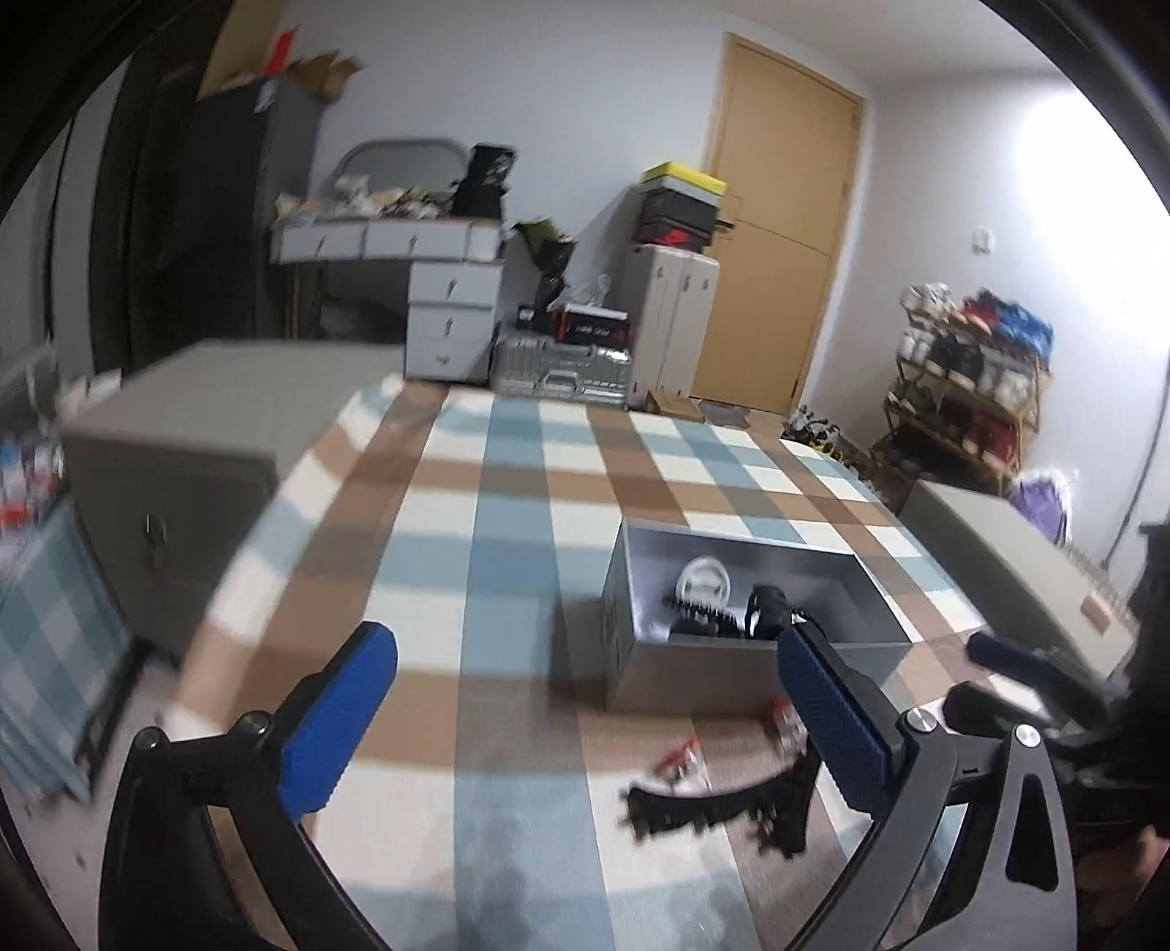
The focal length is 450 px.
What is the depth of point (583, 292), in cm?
169.7
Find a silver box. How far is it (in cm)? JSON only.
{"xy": [530, 364], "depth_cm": 145.2}
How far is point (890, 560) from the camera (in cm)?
41.6
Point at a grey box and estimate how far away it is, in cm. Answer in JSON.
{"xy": [684, 675], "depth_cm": 20.7}
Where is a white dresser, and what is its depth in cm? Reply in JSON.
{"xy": [453, 288], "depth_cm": 149.1}
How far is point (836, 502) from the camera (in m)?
0.52
